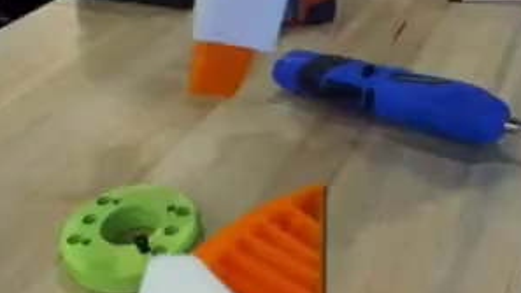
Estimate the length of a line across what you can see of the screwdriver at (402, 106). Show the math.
True size ~ 4.3 cm
Endpoints: (398, 126), (411, 73)
Apparent size = sqrt((411 - 398)**2 + (126 - 73)**2) = 55 px
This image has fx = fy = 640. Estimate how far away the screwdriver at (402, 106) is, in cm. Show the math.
Distance = focal length * true size / apparent size = 640 * 4.3 / 55 = 50.0 cm
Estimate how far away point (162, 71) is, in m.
0.617
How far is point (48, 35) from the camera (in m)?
0.687
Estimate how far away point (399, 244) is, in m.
0.416
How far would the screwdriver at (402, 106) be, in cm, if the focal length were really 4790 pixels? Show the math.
Distance = focal length * true size / apparent size = 4790 * 4.3 / 55 = 374.5 cm
